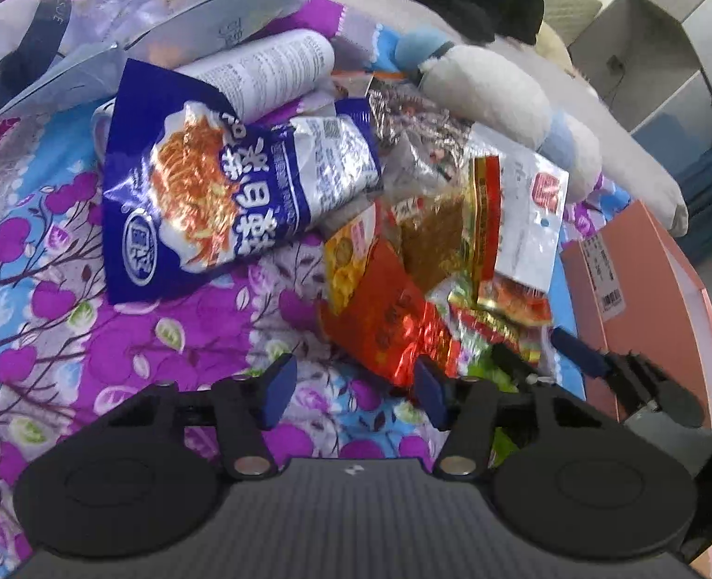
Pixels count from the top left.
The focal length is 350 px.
deeper object, the spot at (597, 51) vs the spot at (402, 155):
the spot at (597, 51)
deeper object, the spot at (450, 140) vs the spot at (433, 571):
the spot at (450, 140)
deeper object, the spot at (579, 217) vs the spot at (580, 396):
the spot at (579, 217)
the spot at (252, 310) distance from lens:
0.161 m
